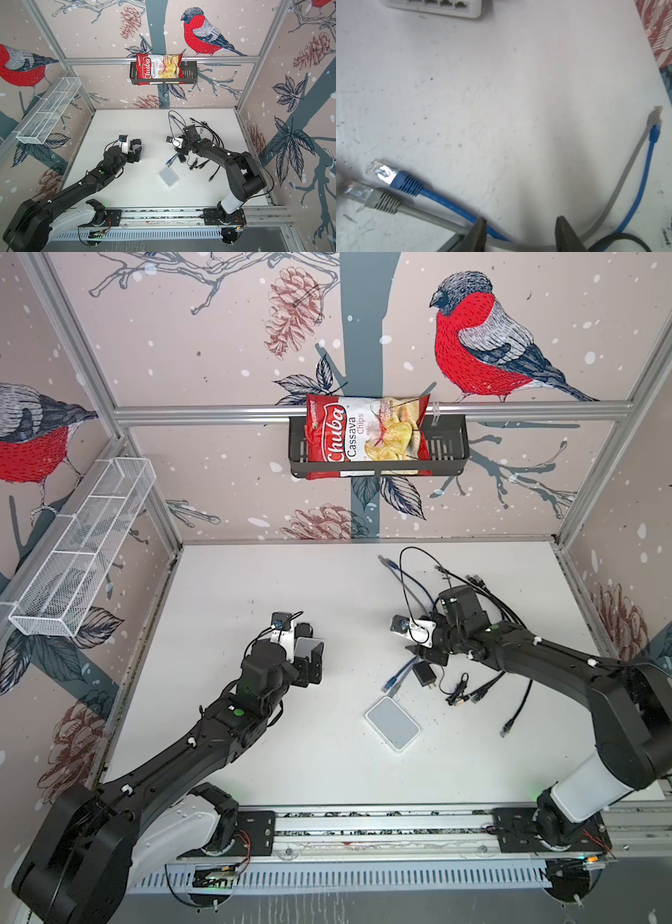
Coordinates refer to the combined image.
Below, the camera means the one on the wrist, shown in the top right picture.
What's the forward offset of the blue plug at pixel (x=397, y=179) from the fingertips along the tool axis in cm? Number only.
4.5
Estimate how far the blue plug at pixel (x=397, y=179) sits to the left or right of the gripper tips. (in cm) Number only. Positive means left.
10.2
